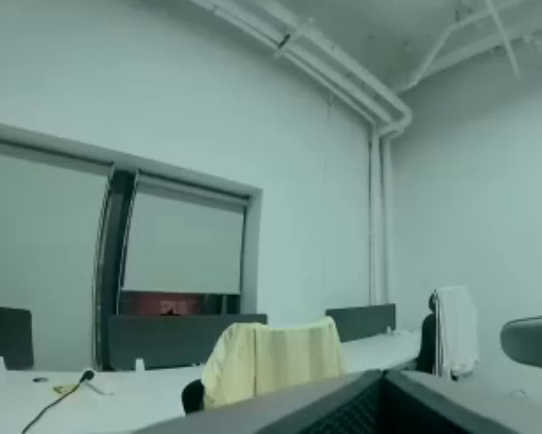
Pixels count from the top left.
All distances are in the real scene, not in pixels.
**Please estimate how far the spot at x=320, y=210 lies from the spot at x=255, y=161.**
around 0.60 metres

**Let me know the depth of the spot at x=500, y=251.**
around 1.47 metres

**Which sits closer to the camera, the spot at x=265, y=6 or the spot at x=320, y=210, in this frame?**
the spot at x=265, y=6

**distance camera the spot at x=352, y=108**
around 2.44 metres

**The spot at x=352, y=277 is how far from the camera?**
around 2.03 metres

